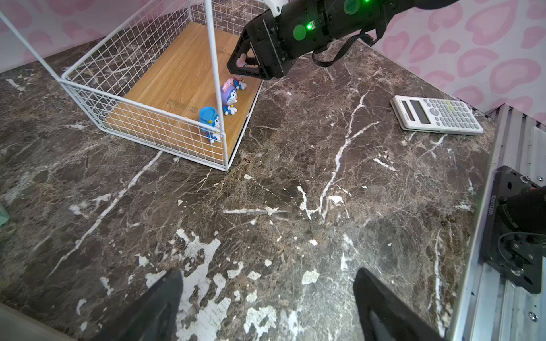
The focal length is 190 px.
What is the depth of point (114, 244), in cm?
21.9
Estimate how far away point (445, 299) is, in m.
0.240
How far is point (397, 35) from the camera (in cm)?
51.7
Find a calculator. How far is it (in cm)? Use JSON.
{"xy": [431, 115], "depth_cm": 37.7}
